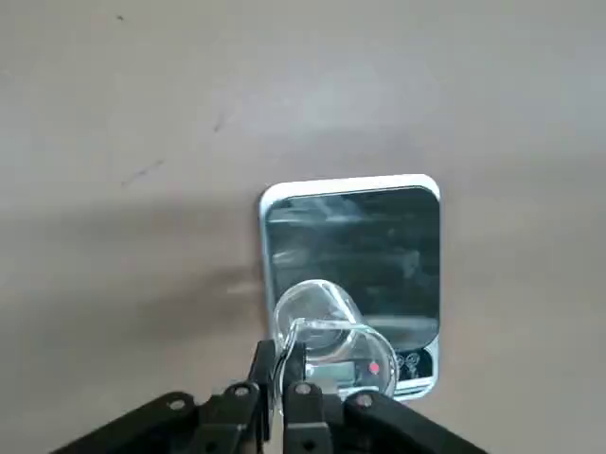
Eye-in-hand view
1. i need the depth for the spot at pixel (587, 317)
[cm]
About 36.1 centimetres.
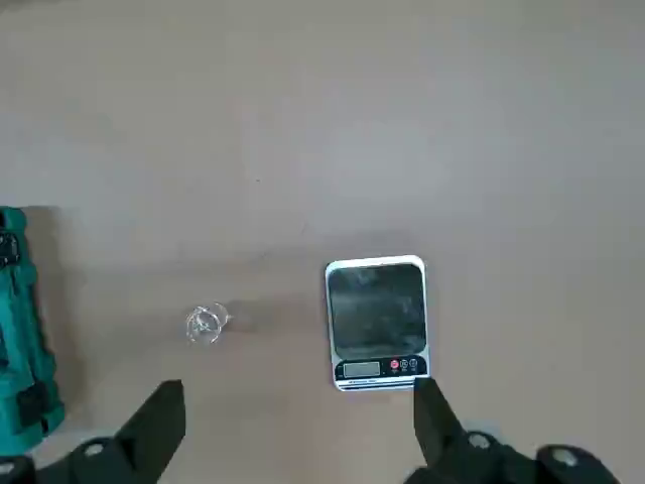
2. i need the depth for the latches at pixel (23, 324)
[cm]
About 55.8 centimetres.
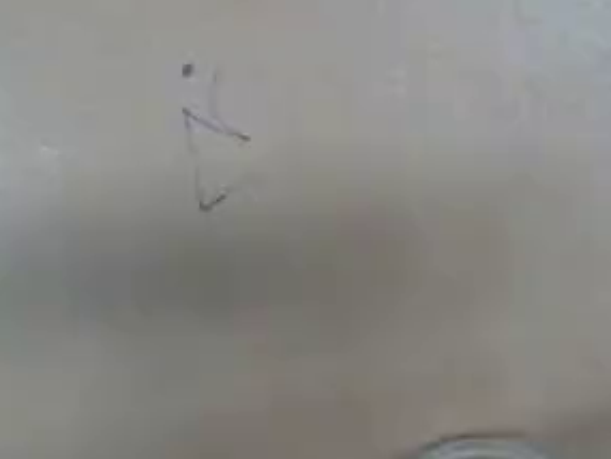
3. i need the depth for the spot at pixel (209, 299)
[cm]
About 19.1 centimetres.
